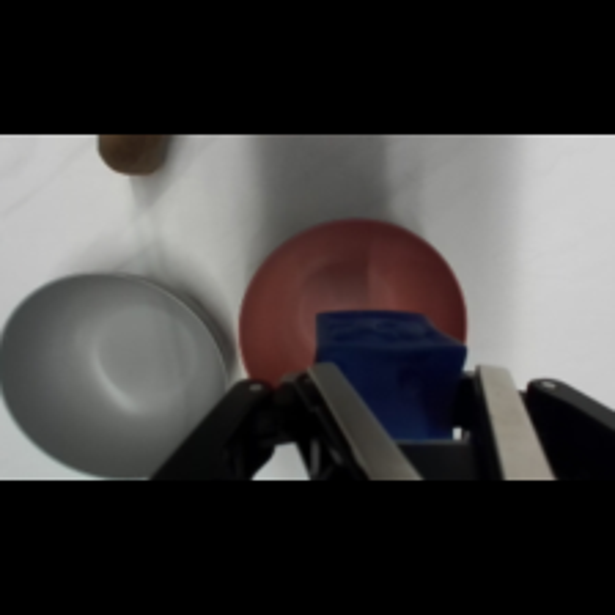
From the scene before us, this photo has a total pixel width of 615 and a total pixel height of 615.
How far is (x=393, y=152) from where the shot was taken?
27.7 cm

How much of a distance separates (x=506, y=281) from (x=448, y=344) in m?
0.226

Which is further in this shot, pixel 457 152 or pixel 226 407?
pixel 457 152

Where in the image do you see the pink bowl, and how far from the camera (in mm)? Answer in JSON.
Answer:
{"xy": [344, 281], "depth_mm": 296}

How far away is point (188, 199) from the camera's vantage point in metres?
0.282

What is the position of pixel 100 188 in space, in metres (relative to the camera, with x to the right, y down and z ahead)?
(-0.175, -0.104, 0.278)

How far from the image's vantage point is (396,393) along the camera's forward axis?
5.02 inches

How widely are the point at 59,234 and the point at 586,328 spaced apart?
1.606ft

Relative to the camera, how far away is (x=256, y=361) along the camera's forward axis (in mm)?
266

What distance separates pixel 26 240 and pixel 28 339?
0.295ft

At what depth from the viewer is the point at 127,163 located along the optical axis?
0.747 ft

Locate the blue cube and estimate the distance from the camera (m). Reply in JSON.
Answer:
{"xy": [388, 366], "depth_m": 0.126}

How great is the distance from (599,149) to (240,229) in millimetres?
312

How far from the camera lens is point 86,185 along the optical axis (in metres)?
0.277

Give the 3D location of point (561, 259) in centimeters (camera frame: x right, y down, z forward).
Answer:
(23.0, -4.8, 30.2)

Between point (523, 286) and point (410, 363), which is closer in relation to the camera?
point (410, 363)

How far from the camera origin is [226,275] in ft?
0.979

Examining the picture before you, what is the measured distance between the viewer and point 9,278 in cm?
29.4

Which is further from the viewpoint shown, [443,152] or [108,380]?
[108,380]
